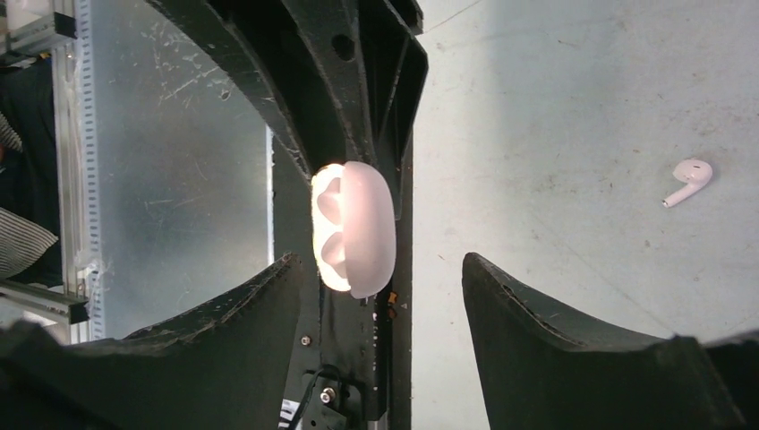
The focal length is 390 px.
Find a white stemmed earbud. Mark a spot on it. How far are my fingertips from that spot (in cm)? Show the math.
Where the fingertips would meet: at (380, 262), depth ≈ 14.9 cm
White stemmed earbud: at (691, 172), depth ≈ 22.6 cm
Ahead = object depth - fingertip depth = 22.6 - 14.9 = 7.7 cm
Right of the fingertips ≈ 18.4 cm
Down from the fingertips ≈ -4.4 cm
Distance = √(ahead² + right² + down²) = √(7.7² + 18.4² + (-4.4)²) = 20.4 cm
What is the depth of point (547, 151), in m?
0.274
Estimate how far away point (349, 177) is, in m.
0.146
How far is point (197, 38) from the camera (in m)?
0.136
